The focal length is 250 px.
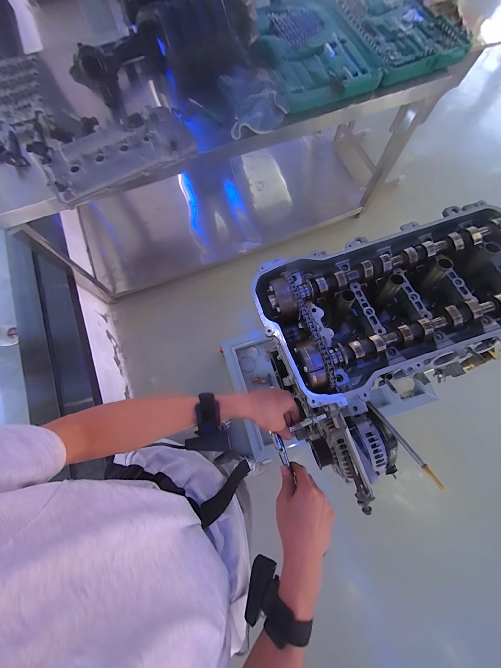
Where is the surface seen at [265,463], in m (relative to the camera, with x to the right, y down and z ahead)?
(0.073, 0.623, 1.206)

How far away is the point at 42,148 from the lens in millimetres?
848

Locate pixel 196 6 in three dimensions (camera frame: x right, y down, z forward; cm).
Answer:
(-17.4, -104.7, 80.0)

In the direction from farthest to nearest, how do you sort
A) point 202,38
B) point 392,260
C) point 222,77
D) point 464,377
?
point 464,377, point 222,77, point 202,38, point 392,260

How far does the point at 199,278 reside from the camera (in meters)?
1.606

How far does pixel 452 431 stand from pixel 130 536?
2441 millimetres

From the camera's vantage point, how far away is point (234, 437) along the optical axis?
126.7cm

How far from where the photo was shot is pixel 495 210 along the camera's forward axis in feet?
1.520

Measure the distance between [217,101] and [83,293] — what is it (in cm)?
102.8

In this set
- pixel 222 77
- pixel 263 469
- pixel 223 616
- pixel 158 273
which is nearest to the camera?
pixel 223 616

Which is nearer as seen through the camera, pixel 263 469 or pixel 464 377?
pixel 263 469

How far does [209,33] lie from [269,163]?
30.96 inches

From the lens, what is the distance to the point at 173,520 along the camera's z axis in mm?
314

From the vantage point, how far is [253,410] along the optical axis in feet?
1.291

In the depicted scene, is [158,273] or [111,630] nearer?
[111,630]

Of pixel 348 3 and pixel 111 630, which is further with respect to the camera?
pixel 348 3

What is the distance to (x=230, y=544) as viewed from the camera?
0.399m

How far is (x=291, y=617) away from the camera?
1.023ft

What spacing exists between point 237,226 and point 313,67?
31.07 inches

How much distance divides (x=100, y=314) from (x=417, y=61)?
1716mm

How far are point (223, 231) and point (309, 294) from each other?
132.6cm

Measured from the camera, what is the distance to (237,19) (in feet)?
2.714

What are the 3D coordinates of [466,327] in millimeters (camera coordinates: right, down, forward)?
(380, -12, 441)
